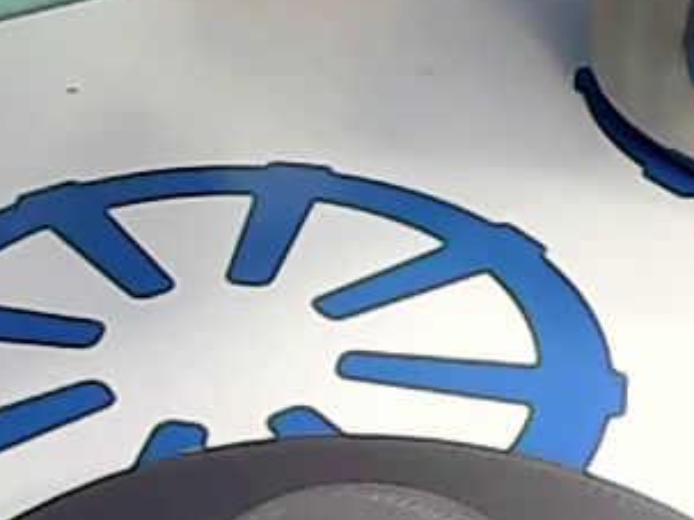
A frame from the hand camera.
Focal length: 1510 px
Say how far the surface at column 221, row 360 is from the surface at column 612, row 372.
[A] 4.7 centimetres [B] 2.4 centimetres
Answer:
A
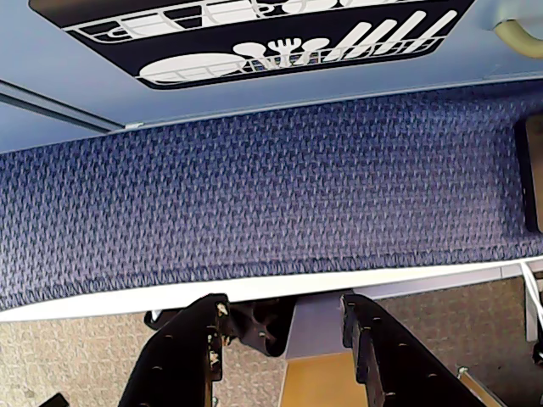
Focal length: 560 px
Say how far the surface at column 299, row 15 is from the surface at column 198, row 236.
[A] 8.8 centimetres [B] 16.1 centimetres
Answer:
B
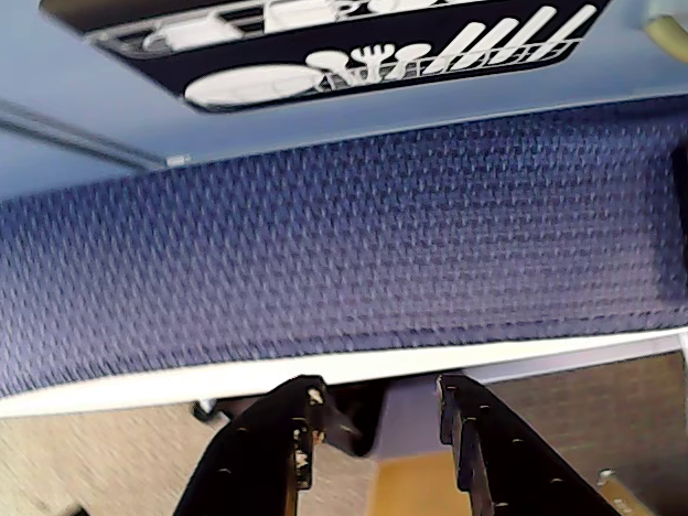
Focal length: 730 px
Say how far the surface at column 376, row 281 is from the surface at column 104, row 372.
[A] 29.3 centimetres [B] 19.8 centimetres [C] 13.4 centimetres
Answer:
C
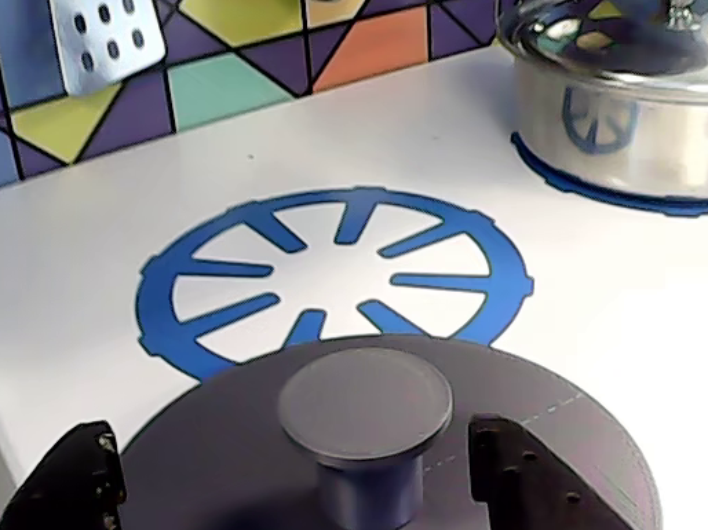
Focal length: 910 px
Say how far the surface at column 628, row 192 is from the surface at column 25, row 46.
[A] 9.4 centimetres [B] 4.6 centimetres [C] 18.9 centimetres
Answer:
C
